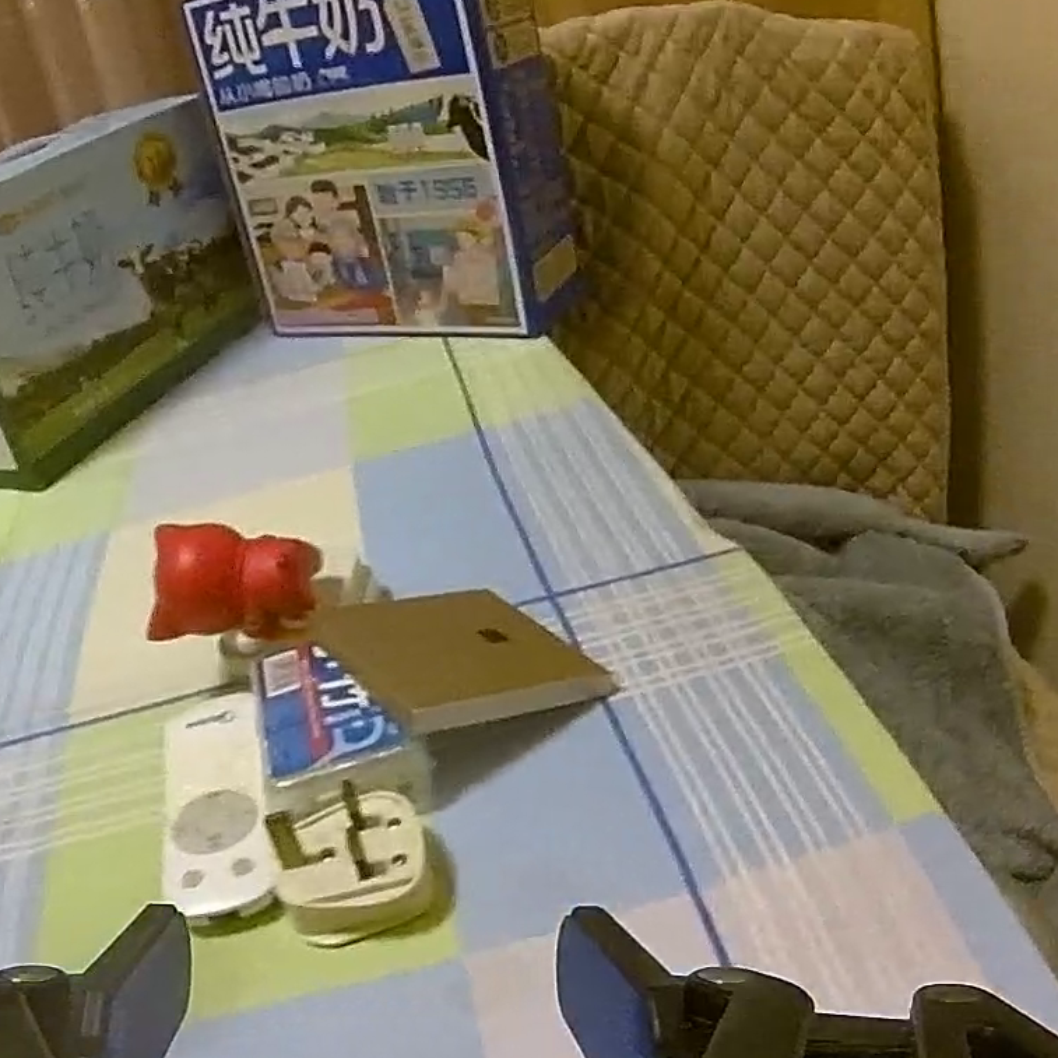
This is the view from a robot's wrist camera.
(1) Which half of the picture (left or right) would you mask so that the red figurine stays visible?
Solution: right
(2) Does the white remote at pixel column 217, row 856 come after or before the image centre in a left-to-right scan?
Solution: before
